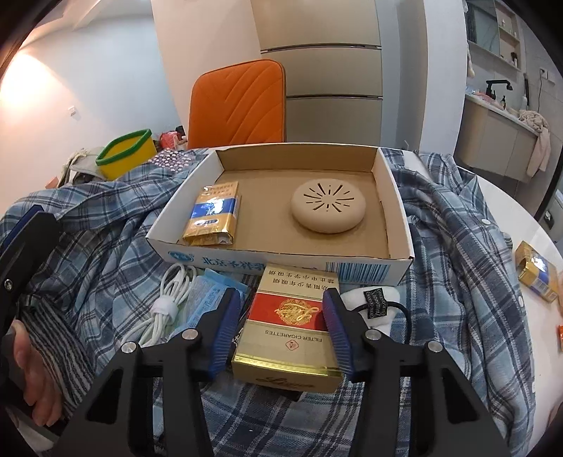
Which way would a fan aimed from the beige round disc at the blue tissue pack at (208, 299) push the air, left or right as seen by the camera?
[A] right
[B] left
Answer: [B] left
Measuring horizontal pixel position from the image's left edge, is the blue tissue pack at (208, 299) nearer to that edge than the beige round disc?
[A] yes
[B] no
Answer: [A] yes
